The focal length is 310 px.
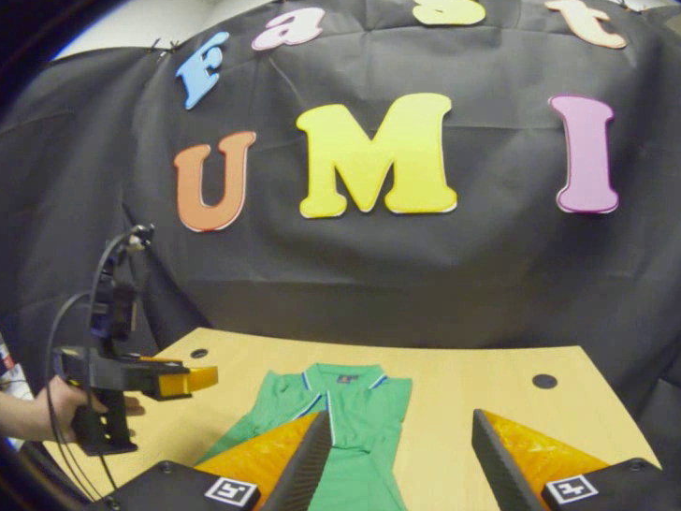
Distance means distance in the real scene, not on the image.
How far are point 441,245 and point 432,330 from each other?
0.226m

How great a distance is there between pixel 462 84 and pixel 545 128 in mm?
210

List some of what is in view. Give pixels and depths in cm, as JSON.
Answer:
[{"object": "shirt", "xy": [351, 503], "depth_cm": 25.0}]

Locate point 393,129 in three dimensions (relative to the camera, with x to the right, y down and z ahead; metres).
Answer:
(0.100, -0.312, 0.591)

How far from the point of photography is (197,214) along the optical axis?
2.595 feet

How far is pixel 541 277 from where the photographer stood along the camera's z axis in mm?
526

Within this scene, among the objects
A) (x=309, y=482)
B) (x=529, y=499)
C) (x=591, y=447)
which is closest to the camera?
(x=529, y=499)

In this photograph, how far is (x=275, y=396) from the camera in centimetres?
49.2

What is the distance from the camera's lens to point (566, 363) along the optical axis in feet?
1.521

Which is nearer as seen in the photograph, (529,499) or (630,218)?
(529,499)

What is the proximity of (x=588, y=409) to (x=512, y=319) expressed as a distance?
296 millimetres

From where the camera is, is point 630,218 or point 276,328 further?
point 276,328

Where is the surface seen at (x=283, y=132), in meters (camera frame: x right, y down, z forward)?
(-0.154, -0.349, 0.688)

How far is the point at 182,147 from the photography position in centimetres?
78.5

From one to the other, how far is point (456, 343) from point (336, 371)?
0.950 ft

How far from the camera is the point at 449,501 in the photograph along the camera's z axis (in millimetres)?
229

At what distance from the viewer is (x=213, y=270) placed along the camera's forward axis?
798 mm

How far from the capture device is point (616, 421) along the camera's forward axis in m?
0.251
